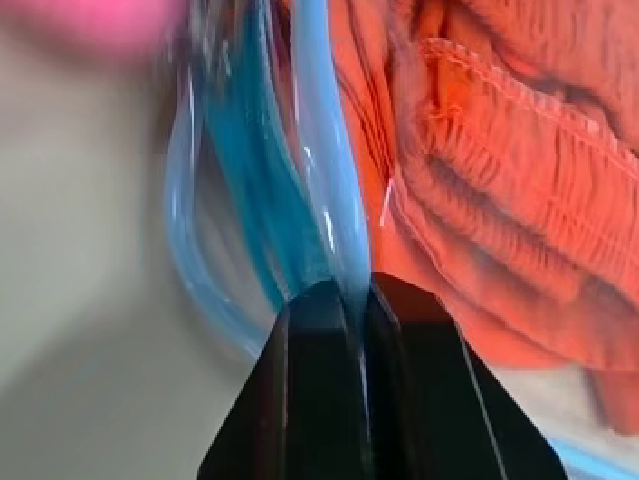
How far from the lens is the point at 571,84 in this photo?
0.514ft

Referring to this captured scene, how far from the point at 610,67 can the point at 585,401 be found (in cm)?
7.9

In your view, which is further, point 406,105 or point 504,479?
point 406,105

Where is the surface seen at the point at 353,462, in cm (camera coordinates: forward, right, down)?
(6.2, 0.3, 1.9)

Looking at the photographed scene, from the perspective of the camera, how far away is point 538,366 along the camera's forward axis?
6.25 inches

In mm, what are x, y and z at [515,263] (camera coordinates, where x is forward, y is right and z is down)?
(151, 41, 5)

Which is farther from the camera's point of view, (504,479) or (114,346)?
(114,346)

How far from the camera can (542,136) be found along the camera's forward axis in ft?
0.489

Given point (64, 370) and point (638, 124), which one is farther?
point (638, 124)

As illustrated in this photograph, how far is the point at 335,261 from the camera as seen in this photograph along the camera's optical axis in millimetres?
91

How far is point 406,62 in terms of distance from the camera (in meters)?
0.138

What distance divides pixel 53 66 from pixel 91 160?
0.057ft

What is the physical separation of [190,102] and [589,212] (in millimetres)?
90

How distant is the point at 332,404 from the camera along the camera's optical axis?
0.219 feet

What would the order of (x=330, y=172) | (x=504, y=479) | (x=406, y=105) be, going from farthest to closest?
(x=406, y=105)
(x=330, y=172)
(x=504, y=479)

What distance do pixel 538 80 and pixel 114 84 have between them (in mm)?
88

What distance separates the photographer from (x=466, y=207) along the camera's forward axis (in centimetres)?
14.2

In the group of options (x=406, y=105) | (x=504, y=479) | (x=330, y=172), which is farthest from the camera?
(x=406, y=105)

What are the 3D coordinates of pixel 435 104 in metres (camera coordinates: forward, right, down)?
(0.137, 0.022, -0.026)

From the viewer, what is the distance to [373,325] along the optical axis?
3.31 inches

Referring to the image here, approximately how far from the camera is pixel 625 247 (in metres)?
0.164

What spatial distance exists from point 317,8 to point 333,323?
46mm
